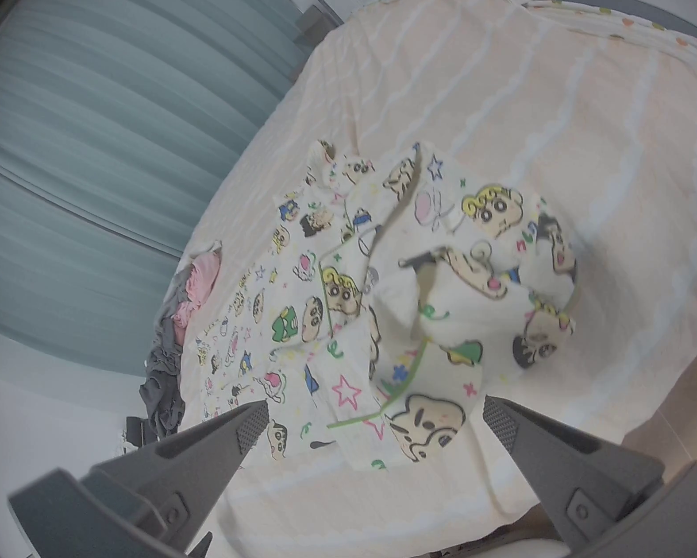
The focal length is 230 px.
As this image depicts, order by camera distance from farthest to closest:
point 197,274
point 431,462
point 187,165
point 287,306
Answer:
point 187,165
point 197,274
point 287,306
point 431,462

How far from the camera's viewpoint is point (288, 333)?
27.7 centimetres

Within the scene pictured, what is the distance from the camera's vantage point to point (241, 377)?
311 mm

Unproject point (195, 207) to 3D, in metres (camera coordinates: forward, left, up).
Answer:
(1.339, 1.011, 0.471)

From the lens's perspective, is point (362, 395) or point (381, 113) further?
point (381, 113)

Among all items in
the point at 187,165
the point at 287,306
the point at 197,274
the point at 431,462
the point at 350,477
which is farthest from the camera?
the point at 187,165

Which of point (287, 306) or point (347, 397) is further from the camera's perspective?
point (287, 306)

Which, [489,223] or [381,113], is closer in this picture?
[489,223]

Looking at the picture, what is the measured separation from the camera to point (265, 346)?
0.980ft

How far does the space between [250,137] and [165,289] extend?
1.28 m

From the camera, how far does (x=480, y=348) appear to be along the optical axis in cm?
12.3

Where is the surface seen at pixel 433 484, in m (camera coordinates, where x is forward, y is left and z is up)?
(0.119, -0.057, -0.145)

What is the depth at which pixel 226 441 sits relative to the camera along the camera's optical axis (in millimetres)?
60

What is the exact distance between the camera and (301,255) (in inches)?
11.96

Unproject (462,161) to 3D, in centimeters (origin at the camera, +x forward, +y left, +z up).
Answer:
(19.7, -11.1, 11.8)

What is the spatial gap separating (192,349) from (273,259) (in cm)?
34.2

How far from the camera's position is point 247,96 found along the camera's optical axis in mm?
1093

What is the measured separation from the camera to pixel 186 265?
575 mm

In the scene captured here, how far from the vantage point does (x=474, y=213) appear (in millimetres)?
156

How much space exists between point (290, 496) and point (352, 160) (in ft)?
1.34

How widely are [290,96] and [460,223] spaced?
3.466ft

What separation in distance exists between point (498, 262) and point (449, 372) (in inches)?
3.42

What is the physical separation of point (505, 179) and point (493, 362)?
15.0 cm
